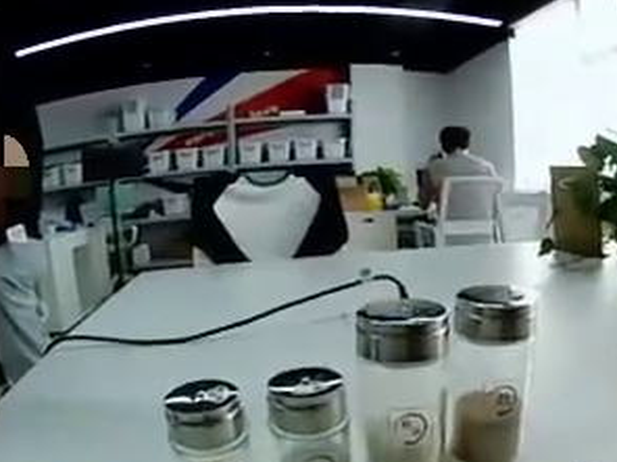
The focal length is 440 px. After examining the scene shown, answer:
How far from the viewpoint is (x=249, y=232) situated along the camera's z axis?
1285 mm

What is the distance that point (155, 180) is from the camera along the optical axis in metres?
5.168

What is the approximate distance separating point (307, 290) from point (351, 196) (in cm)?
237.4

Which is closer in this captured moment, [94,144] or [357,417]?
[357,417]

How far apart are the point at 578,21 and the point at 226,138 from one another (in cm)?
397.7

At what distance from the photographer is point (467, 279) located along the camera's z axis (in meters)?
0.826

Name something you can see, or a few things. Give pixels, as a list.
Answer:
- black cable (234,325)

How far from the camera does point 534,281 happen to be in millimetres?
774

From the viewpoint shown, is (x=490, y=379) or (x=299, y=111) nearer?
(x=490, y=379)

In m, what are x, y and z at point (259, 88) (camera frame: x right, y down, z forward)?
(-0.640, -1.791, 5.289)

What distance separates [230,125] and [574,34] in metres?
3.817

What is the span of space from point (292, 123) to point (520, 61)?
105.89 inches

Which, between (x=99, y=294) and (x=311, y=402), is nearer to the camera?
(x=311, y=402)

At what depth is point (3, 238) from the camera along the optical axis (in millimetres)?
1204

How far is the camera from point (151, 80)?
5.127m

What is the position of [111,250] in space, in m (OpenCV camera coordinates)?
(-2.005, 0.146, 4.142)

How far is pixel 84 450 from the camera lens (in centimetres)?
30.2

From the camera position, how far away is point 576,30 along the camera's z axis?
2.922 metres
